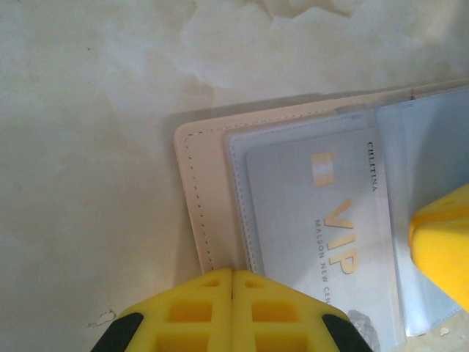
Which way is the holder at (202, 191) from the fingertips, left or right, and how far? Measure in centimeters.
left: 0.9
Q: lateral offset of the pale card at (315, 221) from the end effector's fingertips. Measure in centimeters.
right: 2.9
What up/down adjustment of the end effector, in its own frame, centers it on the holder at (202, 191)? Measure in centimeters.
up: 2.8
